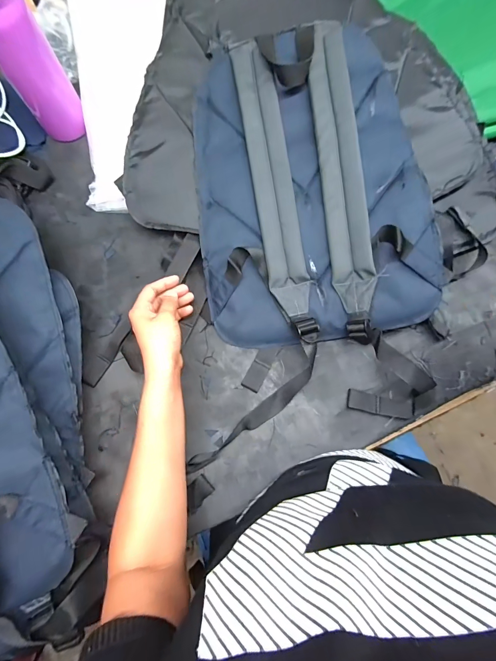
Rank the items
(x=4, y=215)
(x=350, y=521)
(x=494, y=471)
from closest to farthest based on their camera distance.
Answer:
(x=350, y=521) < (x=4, y=215) < (x=494, y=471)

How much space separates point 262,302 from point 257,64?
331mm

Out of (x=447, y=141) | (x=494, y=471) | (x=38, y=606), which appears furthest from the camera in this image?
(x=494, y=471)

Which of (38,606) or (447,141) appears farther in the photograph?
(447,141)

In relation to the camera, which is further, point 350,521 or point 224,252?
point 224,252

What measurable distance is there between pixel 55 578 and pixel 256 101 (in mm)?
624

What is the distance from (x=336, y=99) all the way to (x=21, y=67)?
0.444 metres

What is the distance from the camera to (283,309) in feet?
1.383

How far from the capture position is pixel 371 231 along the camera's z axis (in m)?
0.407

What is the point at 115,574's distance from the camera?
0.281 m

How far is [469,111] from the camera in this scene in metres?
0.451

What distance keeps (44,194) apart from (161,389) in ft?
1.376

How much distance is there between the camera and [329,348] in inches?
17.09

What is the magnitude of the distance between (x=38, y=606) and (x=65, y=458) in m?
0.150

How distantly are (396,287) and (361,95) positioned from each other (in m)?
0.274

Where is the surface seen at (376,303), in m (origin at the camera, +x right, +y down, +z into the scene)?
(0.175, -0.036, 0.412)

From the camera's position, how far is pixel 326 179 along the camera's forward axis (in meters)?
0.414

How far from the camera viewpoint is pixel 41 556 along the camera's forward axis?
0.310 m

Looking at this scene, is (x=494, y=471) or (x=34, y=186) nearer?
(x=34, y=186)

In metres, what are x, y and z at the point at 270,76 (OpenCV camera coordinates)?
(0.032, -0.354, 0.420)

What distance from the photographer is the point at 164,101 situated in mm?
457

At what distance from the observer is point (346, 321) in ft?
1.374

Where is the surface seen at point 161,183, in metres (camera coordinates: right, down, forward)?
(-0.128, -0.220, 0.450)
